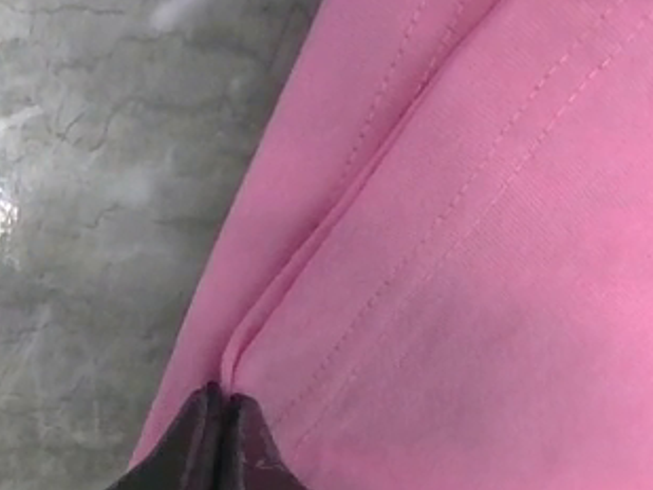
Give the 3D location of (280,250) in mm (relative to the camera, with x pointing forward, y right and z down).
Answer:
(145, -8, 1)

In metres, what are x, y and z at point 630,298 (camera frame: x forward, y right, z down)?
(0.161, 0.057, 0.010)

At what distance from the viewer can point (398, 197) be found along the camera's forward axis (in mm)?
146

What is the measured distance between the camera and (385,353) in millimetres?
155

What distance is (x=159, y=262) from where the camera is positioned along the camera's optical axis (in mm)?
142

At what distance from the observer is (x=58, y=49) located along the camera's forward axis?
12.7 cm

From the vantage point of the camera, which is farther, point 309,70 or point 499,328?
point 499,328

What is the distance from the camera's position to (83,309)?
0.142 meters

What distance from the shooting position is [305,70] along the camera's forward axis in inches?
5.36

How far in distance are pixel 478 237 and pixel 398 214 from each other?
0.016 meters

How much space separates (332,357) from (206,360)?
2.3 cm

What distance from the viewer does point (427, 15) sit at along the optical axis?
137 millimetres

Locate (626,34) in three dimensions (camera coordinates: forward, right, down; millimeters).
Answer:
(144, 50, -35)

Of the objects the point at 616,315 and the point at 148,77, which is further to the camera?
the point at 616,315

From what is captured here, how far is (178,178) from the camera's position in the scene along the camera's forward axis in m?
0.138

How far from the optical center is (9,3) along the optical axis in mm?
123

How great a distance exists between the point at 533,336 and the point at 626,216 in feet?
0.090

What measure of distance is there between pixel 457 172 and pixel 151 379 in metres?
0.066

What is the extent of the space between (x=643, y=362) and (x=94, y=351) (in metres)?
0.106

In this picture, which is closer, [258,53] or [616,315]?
[258,53]

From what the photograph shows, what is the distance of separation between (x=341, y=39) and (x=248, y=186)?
28mm
